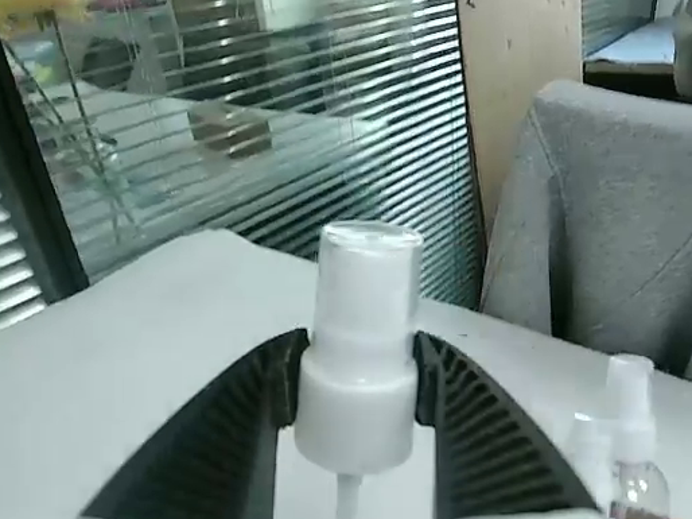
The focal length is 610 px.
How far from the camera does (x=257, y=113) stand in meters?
0.892

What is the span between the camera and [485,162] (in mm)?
996

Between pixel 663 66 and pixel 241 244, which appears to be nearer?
pixel 241 244

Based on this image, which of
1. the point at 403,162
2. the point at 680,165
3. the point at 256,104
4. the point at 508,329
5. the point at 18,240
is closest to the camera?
the point at 680,165

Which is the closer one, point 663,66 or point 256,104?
point 256,104

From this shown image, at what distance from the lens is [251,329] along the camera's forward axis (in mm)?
583

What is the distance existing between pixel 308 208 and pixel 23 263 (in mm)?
436

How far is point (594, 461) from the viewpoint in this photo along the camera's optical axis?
22.7 centimetres

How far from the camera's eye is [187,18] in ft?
2.584

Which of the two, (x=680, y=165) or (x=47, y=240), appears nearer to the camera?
(x=680, y=165)

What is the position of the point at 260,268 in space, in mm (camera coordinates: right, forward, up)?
(-96, 689, -11)

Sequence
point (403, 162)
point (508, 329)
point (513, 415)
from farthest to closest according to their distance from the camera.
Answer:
point (403, 162)
point (508, 329)
point (513, 415)

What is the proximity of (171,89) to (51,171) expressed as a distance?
0.184 metres

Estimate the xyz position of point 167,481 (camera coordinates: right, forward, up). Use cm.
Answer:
(-2.6, 8.9, -3.2)

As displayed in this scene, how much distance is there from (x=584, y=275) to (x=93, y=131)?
0.568 metres

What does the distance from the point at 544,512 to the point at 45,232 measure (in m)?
0.700

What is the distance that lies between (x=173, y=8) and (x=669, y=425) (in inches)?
27.91

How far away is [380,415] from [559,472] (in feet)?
0.146

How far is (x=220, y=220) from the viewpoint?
877mm

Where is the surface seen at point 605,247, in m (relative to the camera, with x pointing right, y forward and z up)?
(0.202, 0.465, 0.009)

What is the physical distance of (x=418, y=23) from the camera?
108.8 cm

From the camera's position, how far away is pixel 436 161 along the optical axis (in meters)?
1.205

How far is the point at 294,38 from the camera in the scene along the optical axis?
91.0 centimetres
